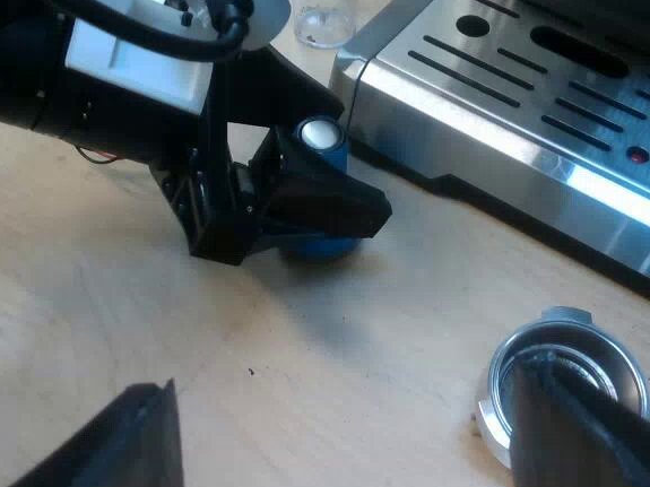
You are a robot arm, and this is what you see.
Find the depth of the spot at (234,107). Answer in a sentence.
Its depth is about 13.7 in.

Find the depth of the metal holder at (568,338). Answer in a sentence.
Its depth is about 10.7 in.

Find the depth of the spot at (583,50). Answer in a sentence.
Its depth is about 15.1 in.

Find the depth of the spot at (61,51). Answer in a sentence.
Its depth is about 9.6 in.

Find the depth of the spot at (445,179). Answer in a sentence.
Its depth is about 15.7 in.

